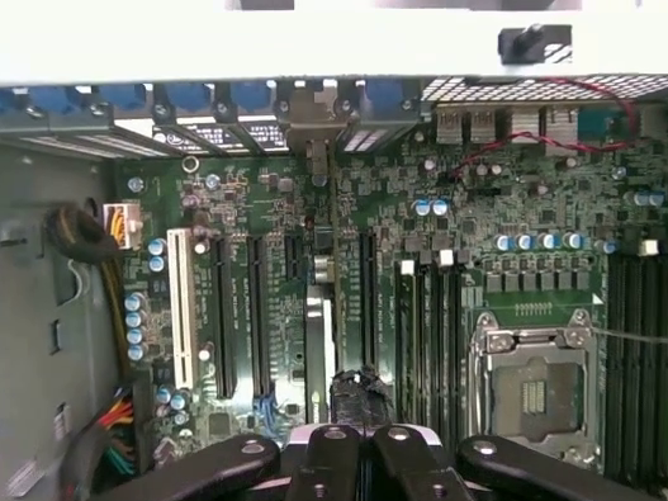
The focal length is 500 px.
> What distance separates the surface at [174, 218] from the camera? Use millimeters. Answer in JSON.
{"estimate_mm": 273}
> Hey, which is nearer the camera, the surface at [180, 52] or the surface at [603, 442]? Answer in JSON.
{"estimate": "surface at [180, 52]"}
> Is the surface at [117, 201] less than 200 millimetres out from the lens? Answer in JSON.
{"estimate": false}
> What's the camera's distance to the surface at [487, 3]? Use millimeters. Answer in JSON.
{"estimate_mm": 283}
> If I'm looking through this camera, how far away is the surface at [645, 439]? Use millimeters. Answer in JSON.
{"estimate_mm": 296}
